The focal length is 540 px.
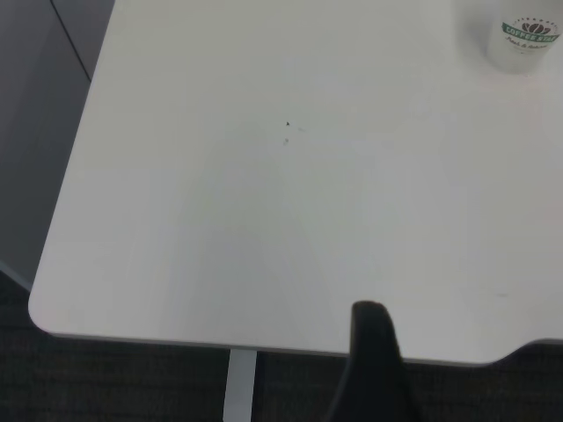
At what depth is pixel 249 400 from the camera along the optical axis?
1.157 metres

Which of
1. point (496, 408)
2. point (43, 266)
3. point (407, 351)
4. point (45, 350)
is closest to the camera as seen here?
point (407, 351)

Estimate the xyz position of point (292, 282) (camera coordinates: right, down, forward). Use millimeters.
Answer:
(4, 59, 482)

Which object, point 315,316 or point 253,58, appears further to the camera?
point 253,58

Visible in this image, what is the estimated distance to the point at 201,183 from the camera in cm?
52.9

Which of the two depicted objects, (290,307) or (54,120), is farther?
(54,120)

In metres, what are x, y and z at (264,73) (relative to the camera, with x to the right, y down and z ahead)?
(-0.025, -0.158, 0.591)

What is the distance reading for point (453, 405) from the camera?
117.3 cm

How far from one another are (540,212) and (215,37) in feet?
1.280

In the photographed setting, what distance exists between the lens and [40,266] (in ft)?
1.601

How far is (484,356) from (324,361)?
80.7 centimetres

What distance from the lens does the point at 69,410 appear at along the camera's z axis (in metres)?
1.200

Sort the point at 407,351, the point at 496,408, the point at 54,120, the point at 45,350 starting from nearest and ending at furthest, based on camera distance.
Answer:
the point at 407,351
the point at 54,120
the point at 496,408
the point at 45,350

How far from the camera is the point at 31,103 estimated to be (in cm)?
96.3

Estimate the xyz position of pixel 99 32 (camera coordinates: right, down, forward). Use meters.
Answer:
(-0.385, -0.380, 1.117)

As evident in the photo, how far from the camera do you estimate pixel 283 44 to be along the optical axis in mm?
610

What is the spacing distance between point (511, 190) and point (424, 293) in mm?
142

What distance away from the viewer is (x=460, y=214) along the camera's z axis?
513 millimetres

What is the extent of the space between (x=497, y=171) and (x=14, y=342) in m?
1.166

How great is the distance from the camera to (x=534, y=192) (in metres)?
0.525

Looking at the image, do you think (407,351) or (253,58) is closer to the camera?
(407,351)

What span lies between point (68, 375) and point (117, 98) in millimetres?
876

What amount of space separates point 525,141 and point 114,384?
3.371ft
